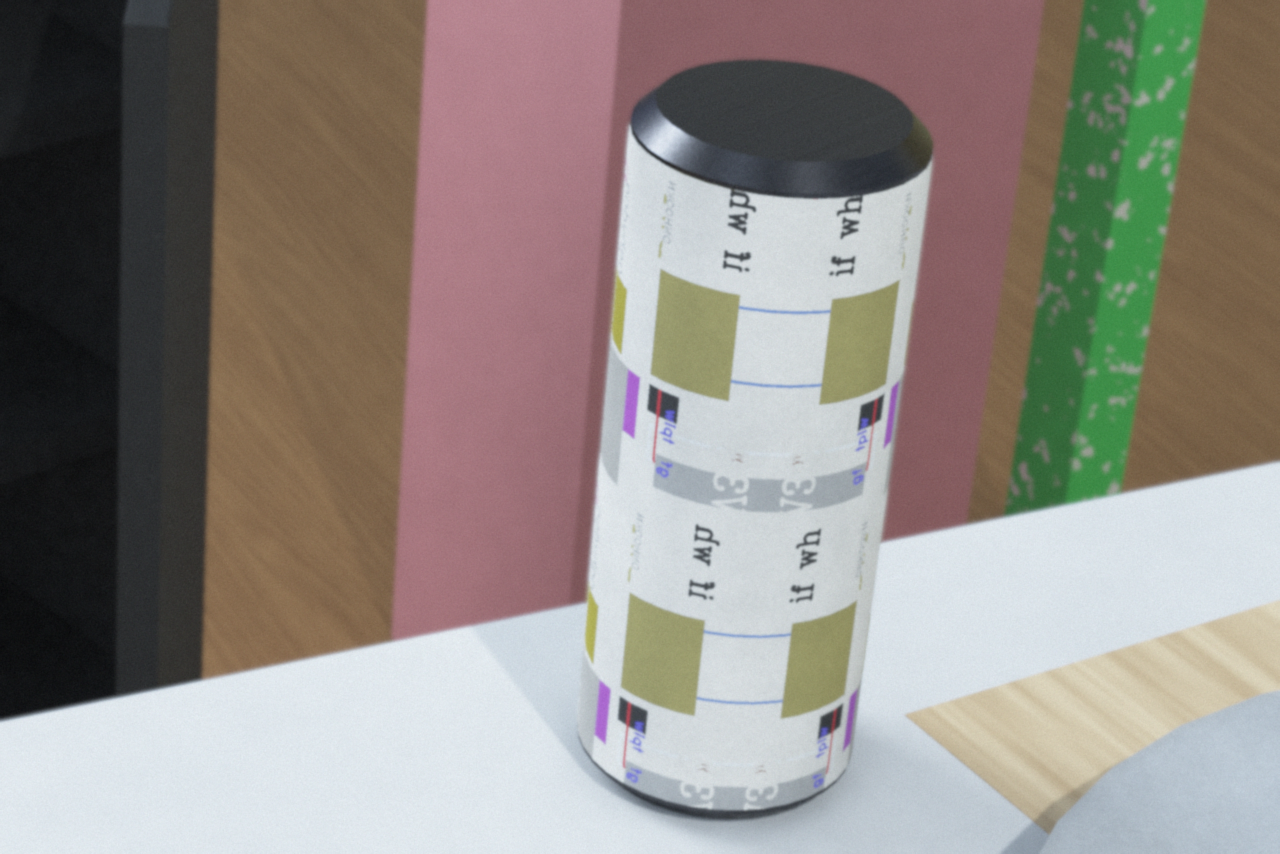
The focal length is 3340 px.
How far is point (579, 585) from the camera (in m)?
1.895
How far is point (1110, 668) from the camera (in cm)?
68.1
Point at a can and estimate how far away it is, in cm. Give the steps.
Location: (748, 431)
Opposite edges: (719, 818), (788, 61)
Size in the image = √((788 - 719)² + (818 - 61)²) = 760 px
Actual size ≈ 14.0 cm
Depth = focal length · actual size / size in the image = 3340 · 14.0 / 760 = 61.5 cm
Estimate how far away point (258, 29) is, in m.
3.049
